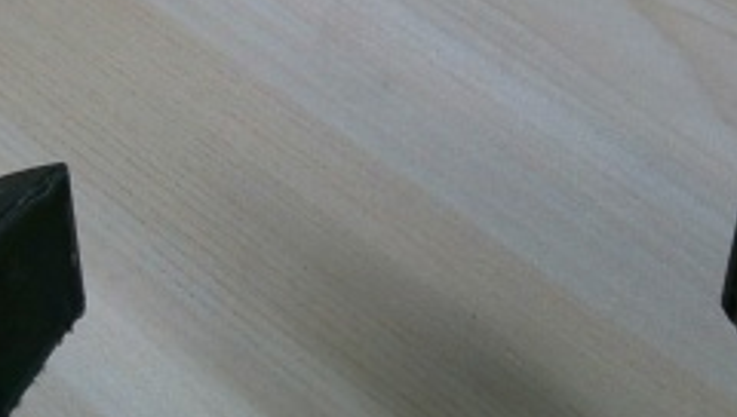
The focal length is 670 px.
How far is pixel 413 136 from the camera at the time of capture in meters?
0.16

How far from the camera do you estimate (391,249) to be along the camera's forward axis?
0.498 feet

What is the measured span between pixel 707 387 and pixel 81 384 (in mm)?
133

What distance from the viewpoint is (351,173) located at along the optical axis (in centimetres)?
15.6

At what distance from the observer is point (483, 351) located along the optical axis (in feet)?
0.48

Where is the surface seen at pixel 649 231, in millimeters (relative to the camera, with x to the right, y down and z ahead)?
(62, 5, 150)

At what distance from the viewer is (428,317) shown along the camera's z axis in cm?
14.8

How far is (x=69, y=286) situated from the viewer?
8.6 centimetres

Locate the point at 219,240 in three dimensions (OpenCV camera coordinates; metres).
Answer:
(-0.034, 0.007, 0.154)

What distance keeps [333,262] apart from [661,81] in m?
0.09

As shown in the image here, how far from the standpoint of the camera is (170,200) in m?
0.16

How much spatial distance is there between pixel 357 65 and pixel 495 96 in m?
0.03

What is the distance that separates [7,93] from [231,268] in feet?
0.25

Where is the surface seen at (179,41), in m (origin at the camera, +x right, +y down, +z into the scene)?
(-0.048, -0.043, 0.166)

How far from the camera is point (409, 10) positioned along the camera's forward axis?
6.46 inches

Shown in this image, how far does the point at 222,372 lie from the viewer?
14.8 cm
